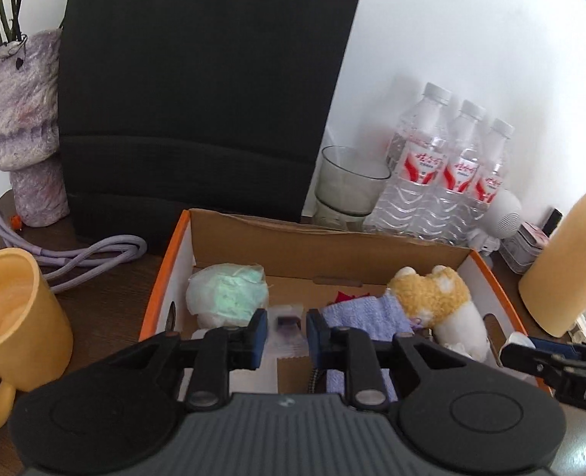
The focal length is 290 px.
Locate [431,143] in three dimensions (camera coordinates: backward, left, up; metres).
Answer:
(-0.298, -0.164, 0.112)

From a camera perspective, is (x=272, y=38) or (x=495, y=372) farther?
(x=272, y=38)

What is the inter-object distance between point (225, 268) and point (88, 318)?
14.4 cm

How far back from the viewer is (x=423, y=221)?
14.56 inches

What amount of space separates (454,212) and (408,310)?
20.4cm

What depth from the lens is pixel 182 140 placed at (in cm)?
22.1

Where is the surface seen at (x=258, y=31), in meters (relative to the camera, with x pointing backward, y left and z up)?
(-0.170, 0.025, 0.153)

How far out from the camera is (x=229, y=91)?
7.81 inches

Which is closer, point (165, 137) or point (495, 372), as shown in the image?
point (495, 372)

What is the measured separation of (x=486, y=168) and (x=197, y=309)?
1.290 feet

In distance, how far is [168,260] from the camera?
0.191m

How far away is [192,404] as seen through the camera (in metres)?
0.055

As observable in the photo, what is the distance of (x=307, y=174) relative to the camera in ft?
0.803

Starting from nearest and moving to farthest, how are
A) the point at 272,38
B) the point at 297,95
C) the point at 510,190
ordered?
the point at 272,38, the point at 297,95, the point at 510,190

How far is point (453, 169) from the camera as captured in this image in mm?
316

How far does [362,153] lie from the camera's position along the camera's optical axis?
13.99 inches

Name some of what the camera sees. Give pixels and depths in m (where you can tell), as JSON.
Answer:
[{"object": "yellow mug", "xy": [18, 314]}, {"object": "small clear packet", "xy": [288, 322]}, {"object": "purple cloth pouch", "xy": [366, 318], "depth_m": 0.196}, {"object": "plush toy", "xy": [439, 295], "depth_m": 0.255}, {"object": "open cardboard box", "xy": [328, 242], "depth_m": 0.273}]

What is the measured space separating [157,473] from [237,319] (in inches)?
6.43
